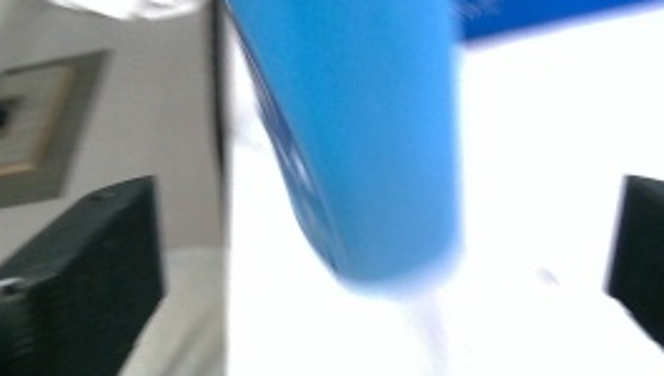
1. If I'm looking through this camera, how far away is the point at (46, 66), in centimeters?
roughly 177.0 centimeters
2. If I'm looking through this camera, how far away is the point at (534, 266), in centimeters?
roughly 27.3 centimeters
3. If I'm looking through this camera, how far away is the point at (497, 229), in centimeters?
roughly 29.0 centimeters
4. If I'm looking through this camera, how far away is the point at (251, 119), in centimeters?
roughly 38.4 centimeters
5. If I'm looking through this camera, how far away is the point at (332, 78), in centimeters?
roughly 8.9 centimeters
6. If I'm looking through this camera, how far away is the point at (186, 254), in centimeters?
roughly 49.5 centimeters
